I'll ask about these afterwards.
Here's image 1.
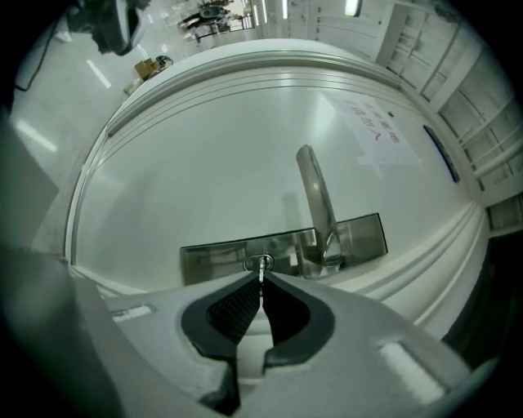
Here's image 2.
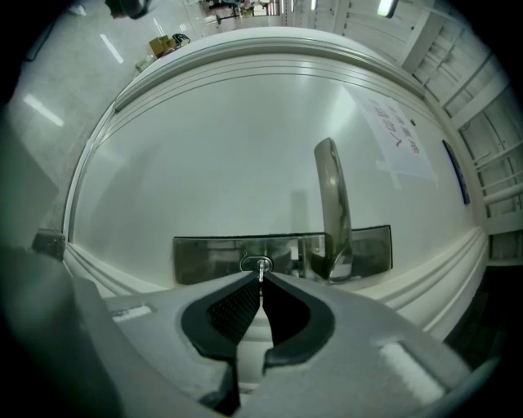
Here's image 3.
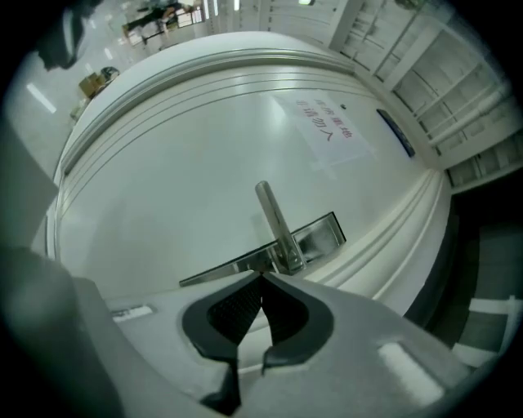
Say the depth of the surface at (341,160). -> 0.261 m
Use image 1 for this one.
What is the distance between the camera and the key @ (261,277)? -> 0.097 m
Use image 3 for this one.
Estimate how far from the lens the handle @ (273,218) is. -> 0.164 m
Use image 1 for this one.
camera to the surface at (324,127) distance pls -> 0.221 m
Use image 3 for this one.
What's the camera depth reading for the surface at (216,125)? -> 0.267 m
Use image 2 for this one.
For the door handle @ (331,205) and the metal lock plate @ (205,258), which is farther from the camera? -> The metal lock plate
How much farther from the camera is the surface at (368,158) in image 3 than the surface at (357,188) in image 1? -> 0.098 m
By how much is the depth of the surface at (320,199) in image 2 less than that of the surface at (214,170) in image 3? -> 0.084 m
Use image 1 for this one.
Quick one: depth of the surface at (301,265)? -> 0.142 m
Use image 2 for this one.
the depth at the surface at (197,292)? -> 0.062 m
